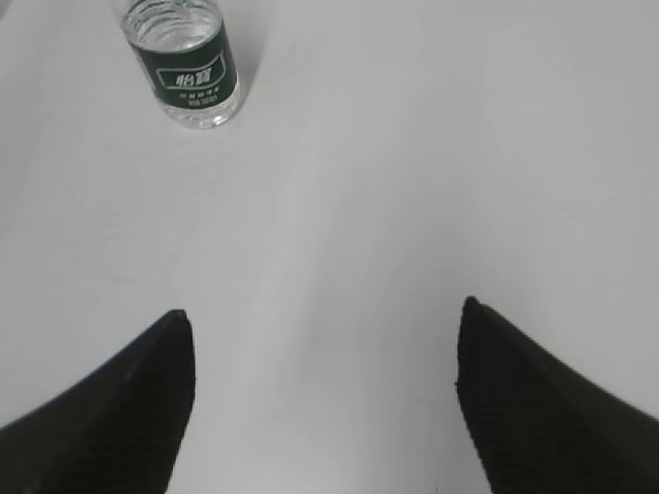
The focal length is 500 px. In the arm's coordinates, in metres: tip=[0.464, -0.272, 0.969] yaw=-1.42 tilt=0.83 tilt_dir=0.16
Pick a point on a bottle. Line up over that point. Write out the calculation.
Bottle: at (187, 68)
Spot straight below the gripper: (324, 399)
Error right in the picture ≈ -0.083 m
Error up in the picture ≈ 0.191 m
Picture right, in the arm's axes = (cos(yaw), sin(yaw)) = (cos(-1.42), sin(-1.42)) = (0.150, -0.989)
Picture up, in the arm's axes = (-sin(yaw), cos(yaw)) = (0.989, 0.150)
Move = error right × picture right + error up × picture up = -0.083 × (0.150, -0.989) + 0.191 × (0.989, 0.150) = (0.176, 0.111) m
Target = tip + move = (0.464, -0.272) + (0.176, 0.111) = (0.640, -0.161) m
Length of the move = √(0.176² + 0.111²) = 0.208 m
Lined up already (within 0.02 m)? 0.208 ≥ 0.02, so no
